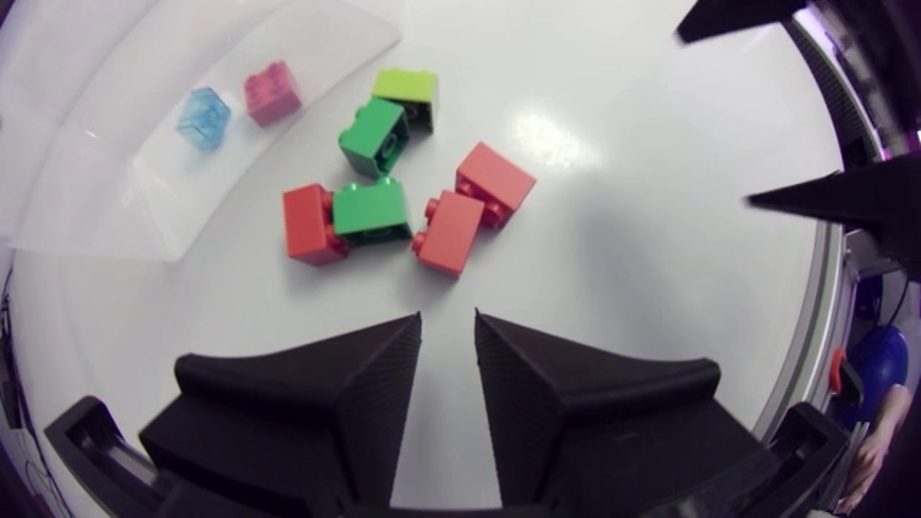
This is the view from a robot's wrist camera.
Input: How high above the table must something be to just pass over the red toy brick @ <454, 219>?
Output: 3.1 cm
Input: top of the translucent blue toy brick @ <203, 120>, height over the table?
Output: 3.1 cm
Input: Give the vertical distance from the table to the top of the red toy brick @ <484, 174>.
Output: 3.1 cm
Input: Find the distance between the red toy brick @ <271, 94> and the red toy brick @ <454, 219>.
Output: 13.7 cm
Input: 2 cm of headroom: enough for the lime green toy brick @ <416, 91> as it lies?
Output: no
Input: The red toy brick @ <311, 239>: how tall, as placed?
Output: 3.1 cm
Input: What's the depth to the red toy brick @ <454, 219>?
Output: 13.6 cm
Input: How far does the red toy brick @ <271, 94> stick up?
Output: 2.5 cm
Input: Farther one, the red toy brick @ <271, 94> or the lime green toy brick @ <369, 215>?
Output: the red toy brick
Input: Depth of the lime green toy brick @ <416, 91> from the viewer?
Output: 15.1 cm
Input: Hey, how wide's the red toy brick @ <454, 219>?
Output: 2.0 cm
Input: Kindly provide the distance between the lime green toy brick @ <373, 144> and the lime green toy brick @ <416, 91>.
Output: 3.6 cm
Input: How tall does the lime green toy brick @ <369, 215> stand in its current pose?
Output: 3.1 cm
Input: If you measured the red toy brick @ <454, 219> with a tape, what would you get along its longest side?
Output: 3.2 cm
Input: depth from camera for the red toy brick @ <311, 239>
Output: 13.4 cm
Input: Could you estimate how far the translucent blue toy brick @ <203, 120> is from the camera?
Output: 16.0 cm
